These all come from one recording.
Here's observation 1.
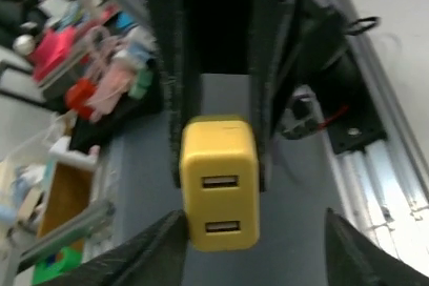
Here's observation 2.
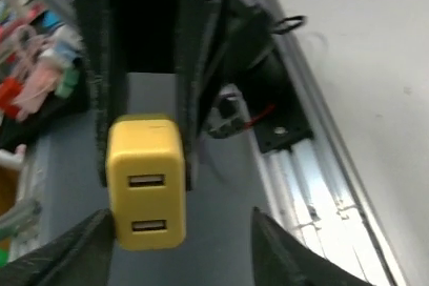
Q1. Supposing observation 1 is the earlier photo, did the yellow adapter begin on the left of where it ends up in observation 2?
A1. no

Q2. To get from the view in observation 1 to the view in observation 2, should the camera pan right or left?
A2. right

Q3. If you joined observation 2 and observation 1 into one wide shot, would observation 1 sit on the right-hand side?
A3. no

